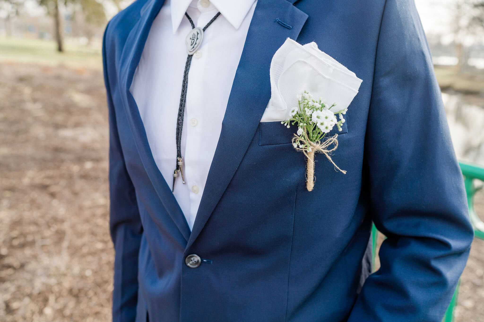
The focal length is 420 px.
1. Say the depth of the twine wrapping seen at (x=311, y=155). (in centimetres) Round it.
54cm.
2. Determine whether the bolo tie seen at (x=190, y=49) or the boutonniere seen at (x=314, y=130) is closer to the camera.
The boutonniere.
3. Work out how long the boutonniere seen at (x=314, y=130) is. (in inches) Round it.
5in.
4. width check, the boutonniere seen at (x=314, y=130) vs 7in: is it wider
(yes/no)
No.
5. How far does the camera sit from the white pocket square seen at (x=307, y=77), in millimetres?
539mm.
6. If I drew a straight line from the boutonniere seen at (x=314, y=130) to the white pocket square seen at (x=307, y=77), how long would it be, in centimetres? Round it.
7cm.
